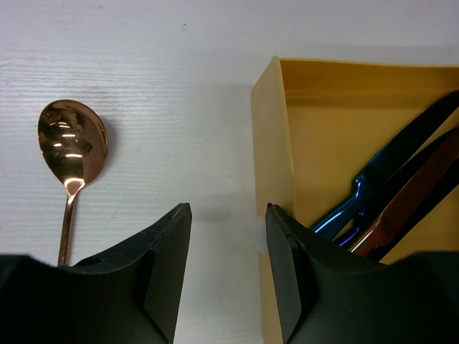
Tool tip moves 1.9 cm along its heading. Still short of the pulled-out yellow drawer seen at (272, 143) afterwards? Answer yes or no.
=> Yes
Measure the sideways offset of the pulled-out yellow drawer seen at (272, 143) from the jaws.
=> Right: 2.6 cm
